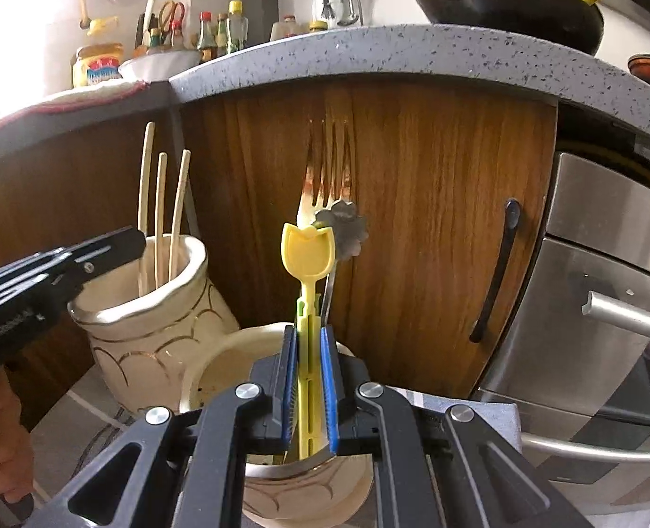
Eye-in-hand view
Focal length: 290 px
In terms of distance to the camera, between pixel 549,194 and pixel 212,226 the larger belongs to pixel 212,226.
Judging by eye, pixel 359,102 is 0.235 metres from the camera.
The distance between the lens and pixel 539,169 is 0.181 metres.
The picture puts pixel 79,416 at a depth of 0.177 metres.
